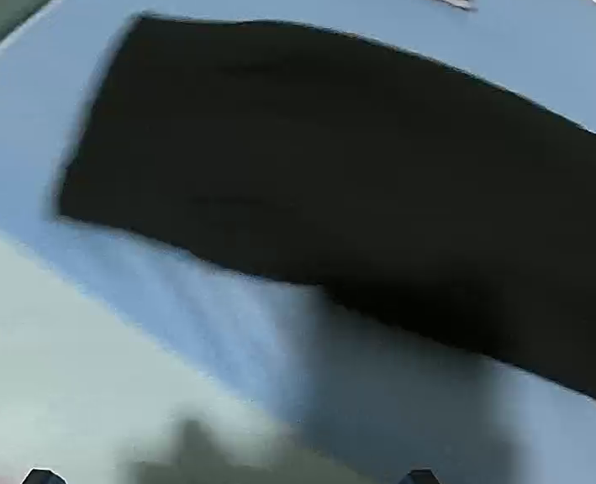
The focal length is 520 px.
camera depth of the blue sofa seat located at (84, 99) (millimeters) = 282
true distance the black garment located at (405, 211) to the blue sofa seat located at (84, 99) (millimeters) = 193
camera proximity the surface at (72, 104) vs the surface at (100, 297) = surface at (100, 297)
